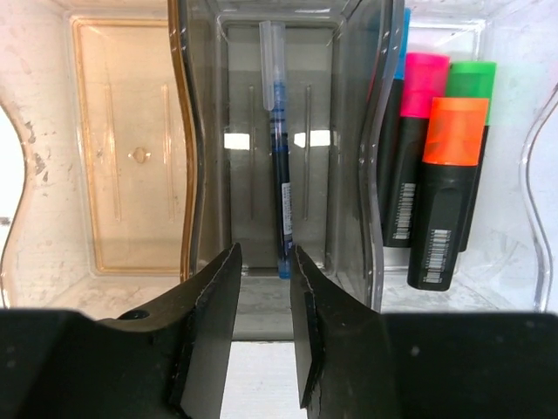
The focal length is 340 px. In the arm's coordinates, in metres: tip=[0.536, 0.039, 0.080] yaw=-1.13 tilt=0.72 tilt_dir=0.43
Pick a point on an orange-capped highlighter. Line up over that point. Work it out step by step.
Orange-capped highlighter: pixel (458, 118)
Spot straight below the gripper: (268, 226)
Gap right in the picture ≈ 0.094 m
Gap up in the picture ≈ 0.061 m
Picture right, in the arm's axes = (cos(yaw), sin(yaw)) = (cos(-1.13), sin(-1.13)) = (0.427, -0.904)
Picture up, in the arm's axes = (-sin(yaw), cos(yaw)) = (0.904, 0.427)
Move = gap right * picture right + gap up * picture up = 0.094 * (0.427, -0.904) + 0.061 * (0.904, 0.427) = (0.095, -0.059) m
Goal = tip + move = (0.536, 0.039) + (0.095, -0.059) = (0.631, -0.020) m
Length of the move = sqrt(0.095^2 + (-0.059)^2) = 0.112 m
Lined up to begin with (within 0.02 m)? 0.112 >= 0.02, so no
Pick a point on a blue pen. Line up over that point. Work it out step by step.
Blue pen: pixel (272, 30)
Spot straight below the gripper: (268, 226)
Gap right in the picture ≈ 0.002 m
Gap up in the picture ≈ 0.108 m
Picture right, in the arm's axes = (cos(yaw), sin(yaw)) = (cos(-1.13), sin(-1.13)) = (0.427, -0.904)
Picture up, in the arm's axes = (-sin(yaw), cos(yaw)) = (0.904, 0.427)
Move = gap right * picture right + gap up * picture up = 0.002 * (0.427, -0.904) + 0.108 * (0.904, 0.427) = (0.098, 0.044) m
Goal = tip + move = (0.536, 0.039) + (0.098, 0.044) = (0.634, 0.083) m
Length of the move = sqrt(0.098^2 + 0.044^2) = 0.107 m
Lined up to begin with (within 0.02 m)? 0.107 >= 0.02, so no
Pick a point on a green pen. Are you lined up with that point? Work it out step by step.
Green pen: pixel (472, 78)
Spot straight below the gripper: (268, 226)
Gap right in the picture ≈ 0.105 m
Gap up in the picture ≈ 0.083 m
Picture right, in the arm's axes = (cos(yaw), sin(yaw)) = (cos(-1.13), sin(-1.13)) = (0.427, -0.904)
Picture up, in the arm's axes = (-sin(yaw), cos(yaw)) = (0.904, 0.427)
Move = gap right * picture right + gap up * picture up = 0.105 * (0.427, -0.904) + 0.083 * (0.904, 0.427) = (0.120, -0.059) m
Goal = tip + move = (0.536, 0.039) + (0.120, -0.059) = (0.656, -0.020) m
Length of the move = sqrt(0.120^2 + (-0.059)^2) = 0.134 m
Lined up (within 0.02 m)? 0.134 >= 0.02, so no
